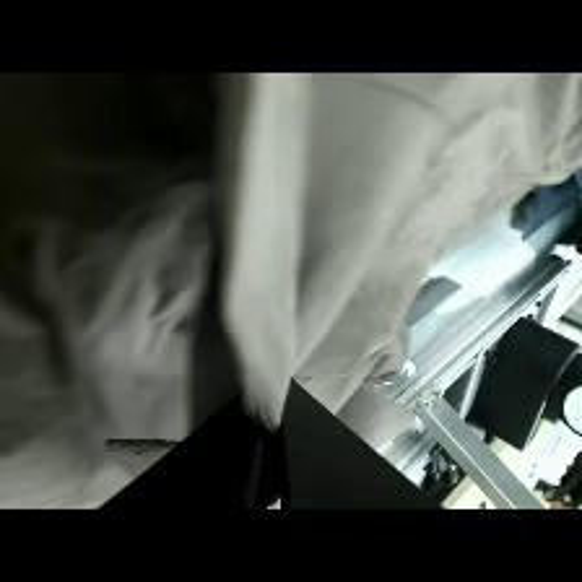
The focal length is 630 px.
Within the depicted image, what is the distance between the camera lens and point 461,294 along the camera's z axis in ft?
1.922

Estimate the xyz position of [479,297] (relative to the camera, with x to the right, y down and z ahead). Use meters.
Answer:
(0.210, -0.004, 0.629)

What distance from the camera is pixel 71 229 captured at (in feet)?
0.726

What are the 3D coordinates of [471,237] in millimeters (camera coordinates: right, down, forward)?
(174, -55, 541)

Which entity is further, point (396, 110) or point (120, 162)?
point (396, 110)

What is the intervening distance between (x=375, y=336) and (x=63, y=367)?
0.205 m

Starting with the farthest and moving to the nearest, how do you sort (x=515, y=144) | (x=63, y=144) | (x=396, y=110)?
(x=515, y=144), (x=396, y=110), (x=63, y=144)

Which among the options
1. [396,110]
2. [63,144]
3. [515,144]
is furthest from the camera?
[515,144]

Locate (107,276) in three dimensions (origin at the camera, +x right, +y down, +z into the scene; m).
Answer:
(-0.063, -0.009, 0.242)

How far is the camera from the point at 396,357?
43.8 centimetres

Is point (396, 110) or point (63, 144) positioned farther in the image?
point (396, 110)

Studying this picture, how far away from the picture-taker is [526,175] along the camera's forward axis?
525mm

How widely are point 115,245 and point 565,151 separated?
0.470 meters

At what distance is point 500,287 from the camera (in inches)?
26.23

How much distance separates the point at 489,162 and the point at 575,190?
298mm

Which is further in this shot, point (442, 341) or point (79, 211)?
point (442, 341)

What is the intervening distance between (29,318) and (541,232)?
1.983 feet

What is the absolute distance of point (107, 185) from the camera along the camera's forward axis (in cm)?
22.3

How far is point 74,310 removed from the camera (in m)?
0.239

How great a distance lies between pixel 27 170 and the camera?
200 mm

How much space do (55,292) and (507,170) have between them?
386 millimetres

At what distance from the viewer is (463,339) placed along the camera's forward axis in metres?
0.640

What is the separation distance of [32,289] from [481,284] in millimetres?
494
